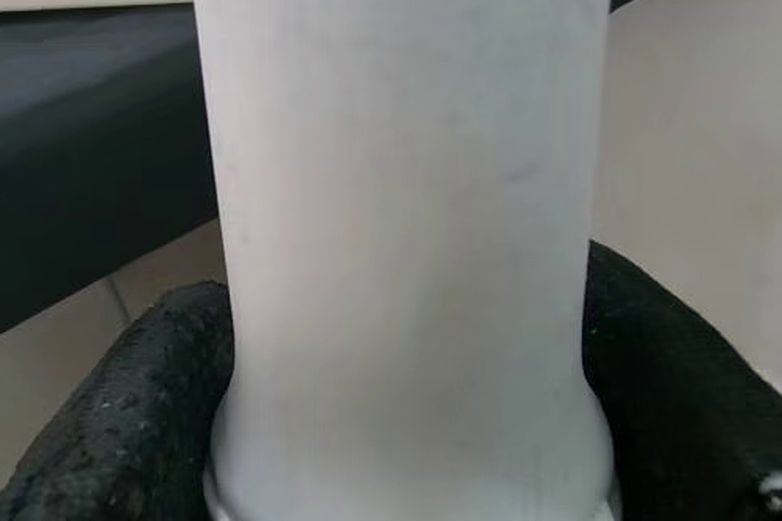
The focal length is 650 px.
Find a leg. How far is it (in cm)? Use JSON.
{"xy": [406, 230], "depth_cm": 5.6}
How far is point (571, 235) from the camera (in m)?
0.060
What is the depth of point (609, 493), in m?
0.067
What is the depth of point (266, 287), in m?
0.062
